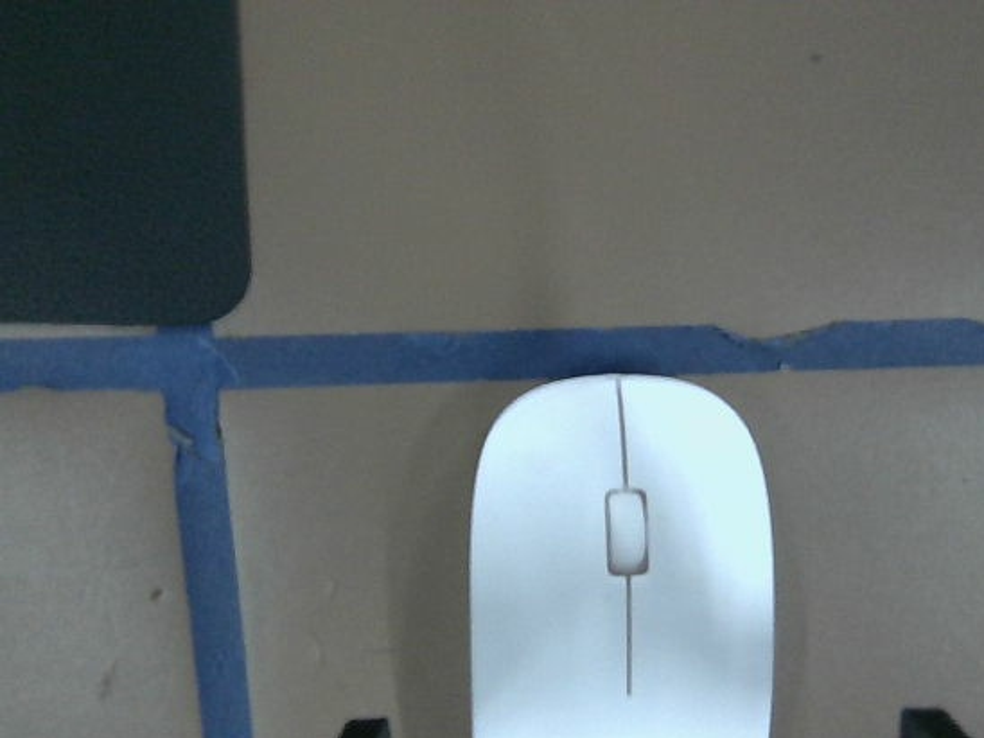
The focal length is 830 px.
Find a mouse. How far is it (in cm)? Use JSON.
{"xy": [623, 543], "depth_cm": 15.3}
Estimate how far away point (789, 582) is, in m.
0.179
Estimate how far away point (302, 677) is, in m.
0.171
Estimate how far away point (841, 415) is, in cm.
17.3
